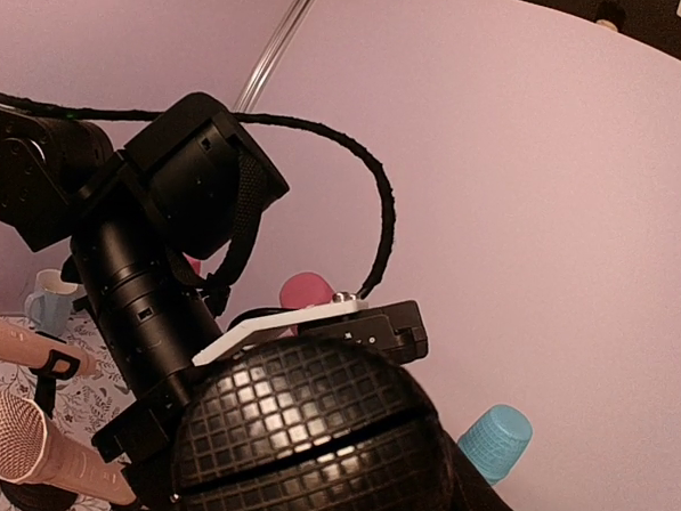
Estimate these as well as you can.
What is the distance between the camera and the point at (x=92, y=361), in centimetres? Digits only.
35.3
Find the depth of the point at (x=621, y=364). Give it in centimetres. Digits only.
43.8
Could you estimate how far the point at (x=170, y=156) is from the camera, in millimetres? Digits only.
167
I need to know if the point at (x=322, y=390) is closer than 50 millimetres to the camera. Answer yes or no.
No.
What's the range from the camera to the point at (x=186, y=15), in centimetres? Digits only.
61.5
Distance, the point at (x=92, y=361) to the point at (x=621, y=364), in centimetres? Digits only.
67.3
